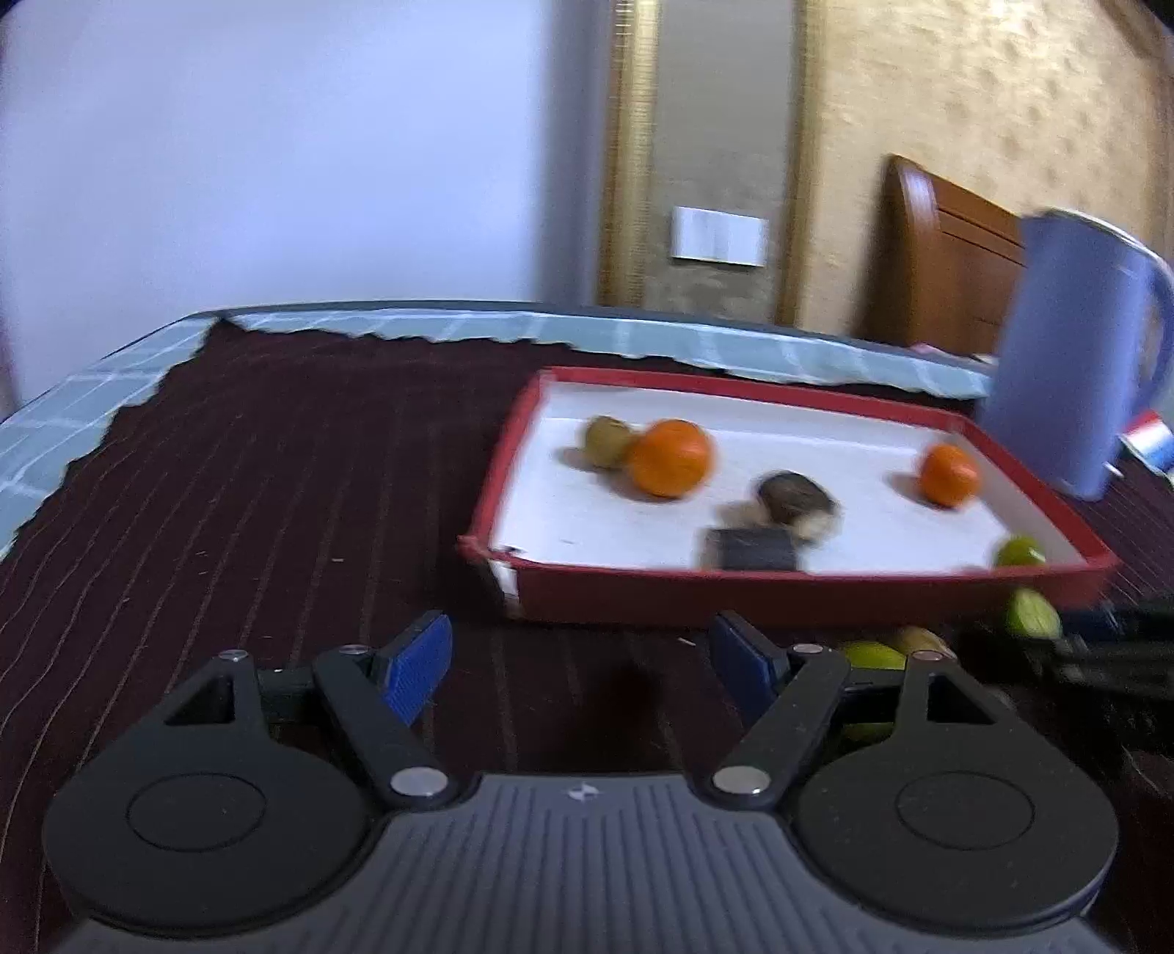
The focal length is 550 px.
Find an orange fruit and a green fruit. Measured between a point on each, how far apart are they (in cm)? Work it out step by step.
Orange fruit: pixel (670, 459), depth ≈ 26.6 cm
Green fruit: pixel (1033, 617), depth ≈ 16.7 cm
Offset across the image ≈ 16.0 cm
Depth offset = 26.6 − 16.7 = 9.9 cm
Distance = √(offset across the image² + depth offset²) = √(16.0² + 9.9²) = 18.8 cm
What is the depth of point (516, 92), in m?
0.743
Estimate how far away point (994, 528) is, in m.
0.271
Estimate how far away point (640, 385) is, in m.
0.344
